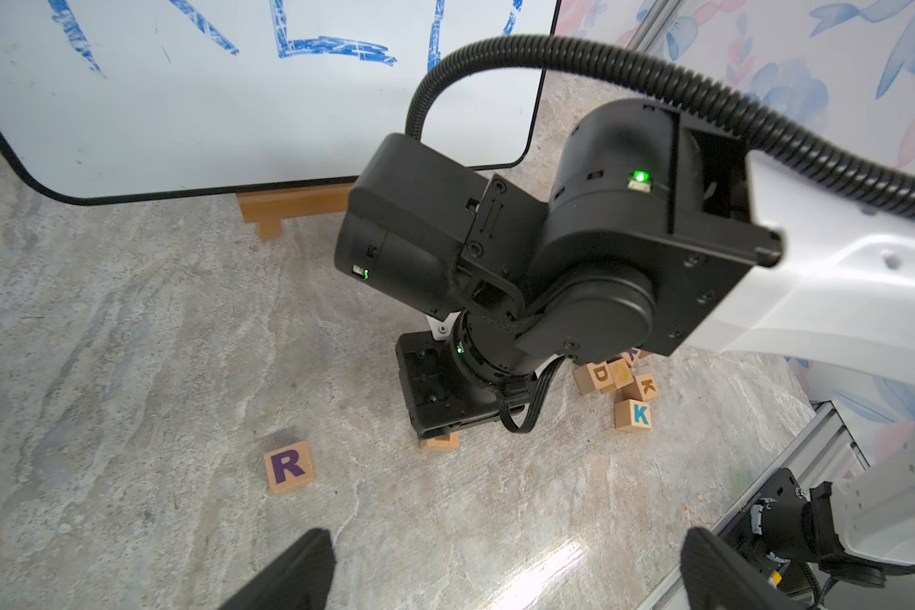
Q1. Relative to the white board at (155, 99), is the camera's pointing error a rightward one?
A1. yes

Q2. Was the camera aimed too far left to have the block at (290, 462) centred?
A2. no

